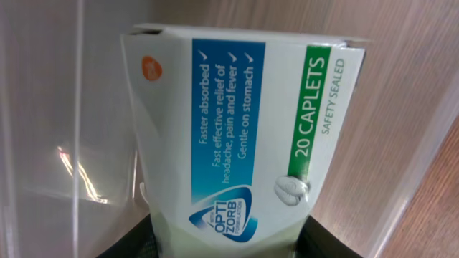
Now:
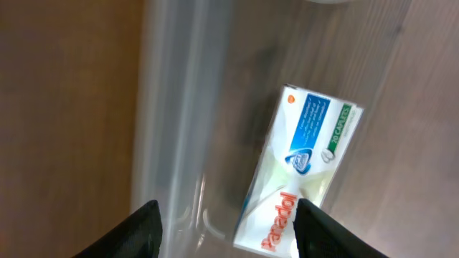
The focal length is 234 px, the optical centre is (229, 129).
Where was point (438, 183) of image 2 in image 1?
[375, 146]
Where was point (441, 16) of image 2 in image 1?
out of view
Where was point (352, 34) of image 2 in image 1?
out of view
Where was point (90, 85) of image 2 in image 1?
out of view
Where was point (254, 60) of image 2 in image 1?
[187, 10]
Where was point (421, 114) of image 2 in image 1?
[359, 74]
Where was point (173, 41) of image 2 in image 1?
out of view
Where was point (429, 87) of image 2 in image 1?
[367, 45]
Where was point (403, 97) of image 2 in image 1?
hidden
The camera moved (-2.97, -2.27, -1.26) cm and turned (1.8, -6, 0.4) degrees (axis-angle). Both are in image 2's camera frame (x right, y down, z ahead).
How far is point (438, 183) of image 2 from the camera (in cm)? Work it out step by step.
In image 1: (375, 146)
Lens distortion: small
With the camera's turn undone = (375, 146) rotated by (-1.8, 6, -0.4) degrees = (412, 154)
Shift in y = 154 - 183 = -29 px
Pixels from centre = 154 - 129 = 25 px
Depth = (focal length * move down - pixels from centre * move ahead) / shift = (234 * (-2.27) - 25 * (-1.26)) / (-29) = (-531.18 - (-31.5)) / (-29) = -499.68 / (-29) = 17.2 cm
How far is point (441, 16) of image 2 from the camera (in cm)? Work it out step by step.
In image 1: out of view, so can't triangulate
Depth by eye ≈ 14.4 cm
